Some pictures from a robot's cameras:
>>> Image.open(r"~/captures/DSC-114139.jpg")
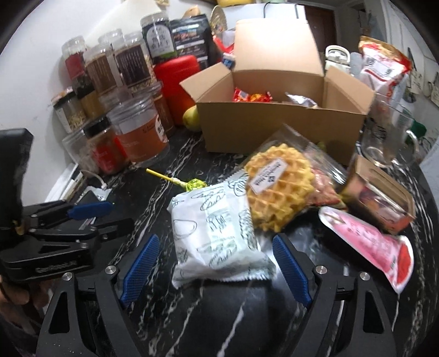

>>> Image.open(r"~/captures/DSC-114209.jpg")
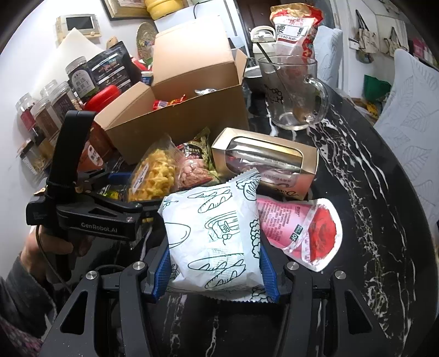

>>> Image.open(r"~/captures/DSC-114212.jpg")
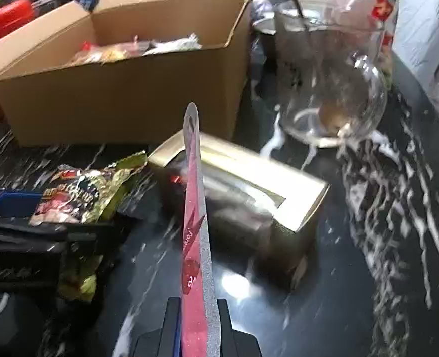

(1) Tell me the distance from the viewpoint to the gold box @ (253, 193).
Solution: About 0.156 m from the camera.
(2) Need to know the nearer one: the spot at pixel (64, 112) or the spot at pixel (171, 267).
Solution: Looks like the spot at pixel (171, 267).
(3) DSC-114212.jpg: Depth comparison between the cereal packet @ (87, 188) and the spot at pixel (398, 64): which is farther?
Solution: The spot at pixel (398, 64) is more distant.
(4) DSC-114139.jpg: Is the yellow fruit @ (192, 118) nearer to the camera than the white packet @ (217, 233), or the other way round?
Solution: The white packet is in front.
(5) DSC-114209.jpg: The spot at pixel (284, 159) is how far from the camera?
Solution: I'd say 0.142 m.
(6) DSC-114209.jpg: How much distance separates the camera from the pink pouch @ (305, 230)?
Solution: That's 0.131 m.
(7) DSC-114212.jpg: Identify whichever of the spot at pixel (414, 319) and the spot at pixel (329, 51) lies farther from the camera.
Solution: That's the spot at pixel (329, 51).
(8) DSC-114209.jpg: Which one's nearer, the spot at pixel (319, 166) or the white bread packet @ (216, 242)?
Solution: The white bread packet @ (216, 242) is in front.
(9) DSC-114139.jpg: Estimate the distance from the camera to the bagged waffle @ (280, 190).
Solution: The camera is 0.145 m from the bagged waffle @ (280, 190).
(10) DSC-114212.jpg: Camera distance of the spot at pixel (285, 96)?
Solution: It's about 0.245 m away.
